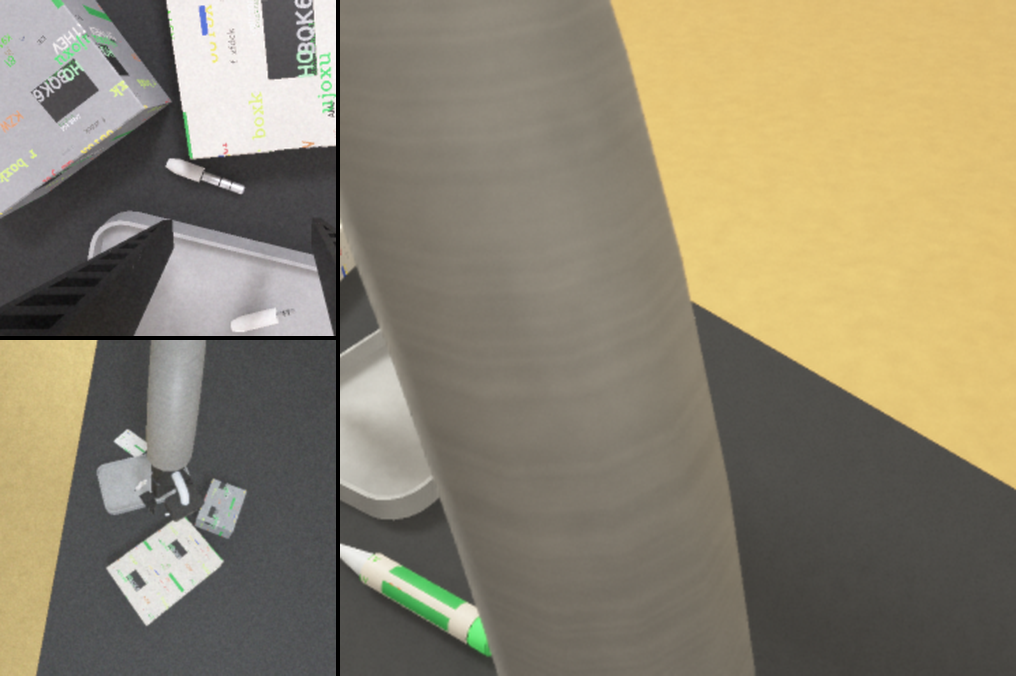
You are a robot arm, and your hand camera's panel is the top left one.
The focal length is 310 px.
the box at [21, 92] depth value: 7.2 inches
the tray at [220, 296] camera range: 9.3 inches
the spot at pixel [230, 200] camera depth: 8.6 inches
